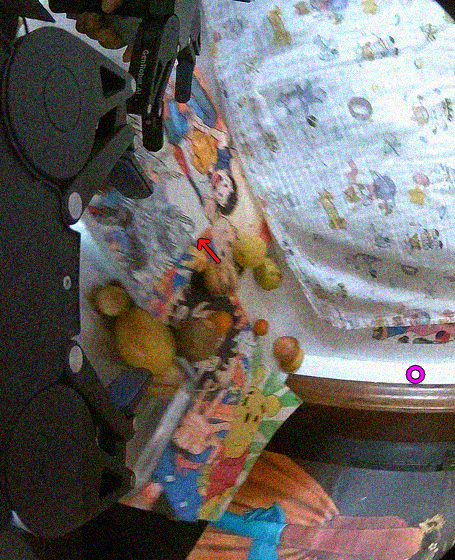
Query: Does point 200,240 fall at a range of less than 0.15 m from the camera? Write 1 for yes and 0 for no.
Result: 0
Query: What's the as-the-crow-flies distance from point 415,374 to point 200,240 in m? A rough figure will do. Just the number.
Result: 0.61
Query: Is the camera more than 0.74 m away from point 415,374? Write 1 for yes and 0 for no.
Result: 0
